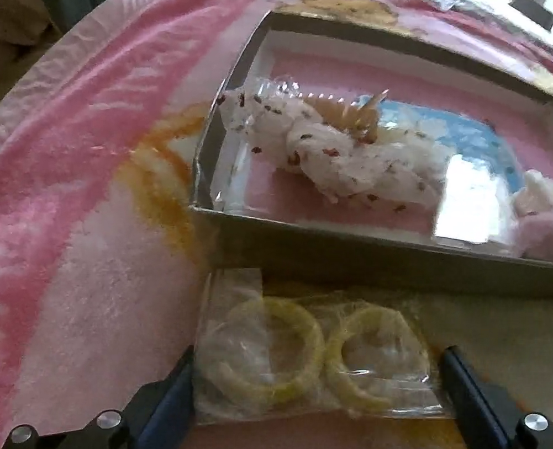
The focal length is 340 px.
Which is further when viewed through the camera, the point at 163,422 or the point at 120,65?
the point at 120,65

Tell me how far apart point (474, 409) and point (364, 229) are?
95mm

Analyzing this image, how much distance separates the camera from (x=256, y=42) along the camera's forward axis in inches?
8.54

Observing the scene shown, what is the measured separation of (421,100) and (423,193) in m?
0.14

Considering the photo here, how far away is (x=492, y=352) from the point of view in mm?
119

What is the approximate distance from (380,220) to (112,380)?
13.3cm

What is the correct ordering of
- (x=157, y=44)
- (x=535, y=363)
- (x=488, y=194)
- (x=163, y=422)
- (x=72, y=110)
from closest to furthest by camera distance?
(x=163, y=422), (x=535, y=363), (x=488, y=194), (x=72, y=110), (x=157, y=44)

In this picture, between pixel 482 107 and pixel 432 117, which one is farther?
pixel 482 107

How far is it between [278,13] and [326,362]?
0.26 meters

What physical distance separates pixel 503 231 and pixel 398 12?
0.43 meters

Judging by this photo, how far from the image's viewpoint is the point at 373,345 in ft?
0.35

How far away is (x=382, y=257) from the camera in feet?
0.37

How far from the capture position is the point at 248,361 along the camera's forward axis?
100 mm

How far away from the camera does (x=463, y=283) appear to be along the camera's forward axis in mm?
125

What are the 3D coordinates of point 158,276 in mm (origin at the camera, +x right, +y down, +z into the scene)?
(-49, 20, 134)

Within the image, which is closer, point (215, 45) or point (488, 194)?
point (488, 194)

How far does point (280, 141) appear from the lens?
139 millimetres

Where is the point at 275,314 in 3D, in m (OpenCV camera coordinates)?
(0.000, 0.031, 0.114)

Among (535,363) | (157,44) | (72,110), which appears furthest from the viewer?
(157,44)

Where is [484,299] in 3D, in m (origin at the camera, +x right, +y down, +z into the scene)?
(0.097, 0.034, 0.136)

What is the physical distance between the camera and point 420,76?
267mm

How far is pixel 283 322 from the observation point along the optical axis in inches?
4.47
